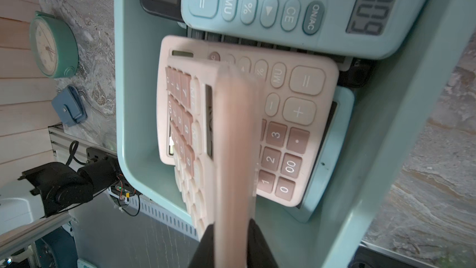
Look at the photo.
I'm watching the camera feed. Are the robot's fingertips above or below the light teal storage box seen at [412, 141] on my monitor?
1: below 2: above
1: below
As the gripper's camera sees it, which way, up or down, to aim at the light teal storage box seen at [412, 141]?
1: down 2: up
2: up
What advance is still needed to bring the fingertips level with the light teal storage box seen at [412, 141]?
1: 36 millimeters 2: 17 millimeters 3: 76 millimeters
2: 17 millimeters
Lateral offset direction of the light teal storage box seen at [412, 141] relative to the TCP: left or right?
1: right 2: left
1: right
